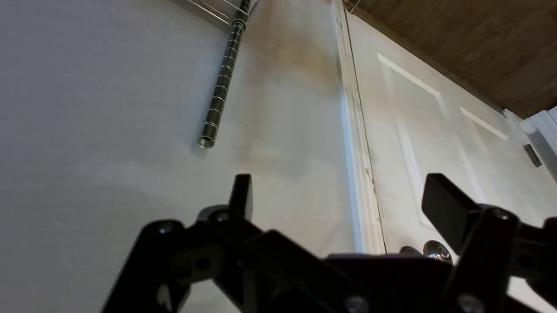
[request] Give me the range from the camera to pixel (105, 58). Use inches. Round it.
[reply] about 17 in
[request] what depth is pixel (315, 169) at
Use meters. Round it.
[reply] about 0.56 m
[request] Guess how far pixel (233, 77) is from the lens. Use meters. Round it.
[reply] about 0.56 m
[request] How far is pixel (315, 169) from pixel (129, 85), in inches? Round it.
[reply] about 12 in
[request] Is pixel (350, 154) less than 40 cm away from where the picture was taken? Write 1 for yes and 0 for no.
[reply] 0
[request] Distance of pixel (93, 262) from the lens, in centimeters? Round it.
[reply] about 30 cm
